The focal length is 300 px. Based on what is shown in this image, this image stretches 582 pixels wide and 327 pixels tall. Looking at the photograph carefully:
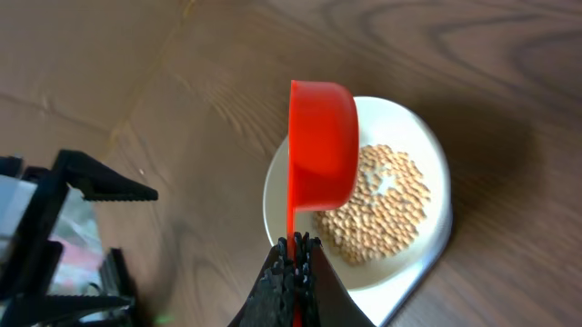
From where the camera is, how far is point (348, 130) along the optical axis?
4.52 inches

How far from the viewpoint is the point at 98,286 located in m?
0.620

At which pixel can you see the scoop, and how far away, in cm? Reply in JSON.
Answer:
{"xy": [321, 150], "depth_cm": 11.0}

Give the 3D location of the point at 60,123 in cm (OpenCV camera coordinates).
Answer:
(-61.9, -10.3, 79.5)

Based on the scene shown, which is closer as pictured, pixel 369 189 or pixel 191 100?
pixel 369 189

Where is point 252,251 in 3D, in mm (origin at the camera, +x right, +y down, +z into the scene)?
(-51, 128, 421)

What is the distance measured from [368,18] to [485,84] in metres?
0.193

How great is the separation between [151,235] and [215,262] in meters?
0.214

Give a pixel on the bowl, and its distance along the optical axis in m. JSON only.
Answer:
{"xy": [427, 153], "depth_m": 0.221}

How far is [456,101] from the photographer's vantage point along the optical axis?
31.1cm

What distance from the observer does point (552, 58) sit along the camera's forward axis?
271 millimetres

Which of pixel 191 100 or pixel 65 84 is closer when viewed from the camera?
pixel 191 100

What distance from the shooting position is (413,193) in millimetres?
268

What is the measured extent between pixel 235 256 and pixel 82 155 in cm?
25.3

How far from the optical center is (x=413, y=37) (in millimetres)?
366

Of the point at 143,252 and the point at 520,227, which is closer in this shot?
the point at 520,227

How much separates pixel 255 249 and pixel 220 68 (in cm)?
39.6

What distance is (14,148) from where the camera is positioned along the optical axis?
764 mm

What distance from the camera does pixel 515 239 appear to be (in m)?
0.248

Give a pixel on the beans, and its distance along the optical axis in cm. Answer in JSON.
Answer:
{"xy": [378, 204], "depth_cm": 28.4}
